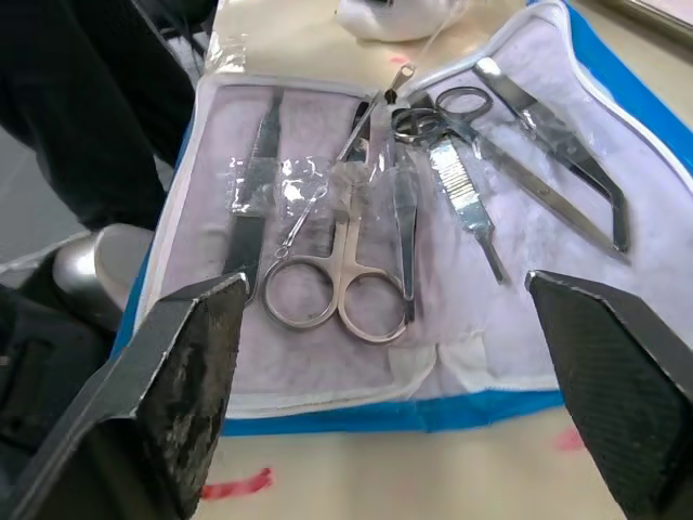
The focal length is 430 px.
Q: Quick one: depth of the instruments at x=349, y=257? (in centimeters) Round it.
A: 13 centimetres
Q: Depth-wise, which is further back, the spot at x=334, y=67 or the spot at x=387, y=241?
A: the spot at x=334, y=67
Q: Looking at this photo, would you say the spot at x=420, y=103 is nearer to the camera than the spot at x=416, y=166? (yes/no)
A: no
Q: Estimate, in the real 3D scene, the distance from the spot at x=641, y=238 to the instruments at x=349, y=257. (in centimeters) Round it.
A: 8 centimetres
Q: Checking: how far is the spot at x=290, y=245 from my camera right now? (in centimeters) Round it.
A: 14 centimetres
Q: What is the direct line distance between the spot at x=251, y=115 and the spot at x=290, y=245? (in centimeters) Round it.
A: 8 centimetres
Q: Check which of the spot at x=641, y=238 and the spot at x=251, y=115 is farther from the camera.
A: the spot at x=251, y=115
